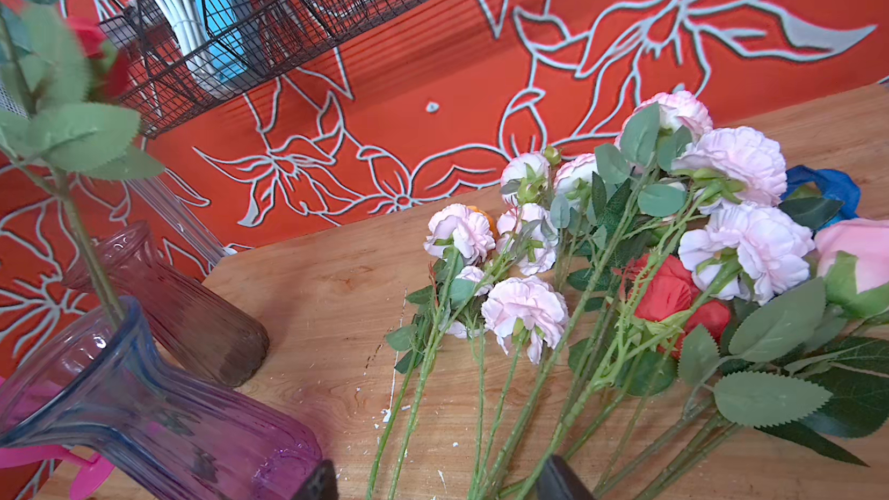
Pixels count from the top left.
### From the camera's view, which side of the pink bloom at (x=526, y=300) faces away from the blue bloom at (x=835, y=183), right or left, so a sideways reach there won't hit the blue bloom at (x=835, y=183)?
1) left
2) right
1)

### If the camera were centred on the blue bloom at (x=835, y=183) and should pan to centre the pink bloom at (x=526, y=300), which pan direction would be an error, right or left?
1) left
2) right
2)

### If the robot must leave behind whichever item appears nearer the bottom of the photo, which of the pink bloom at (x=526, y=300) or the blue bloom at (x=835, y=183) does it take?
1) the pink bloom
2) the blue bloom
2)

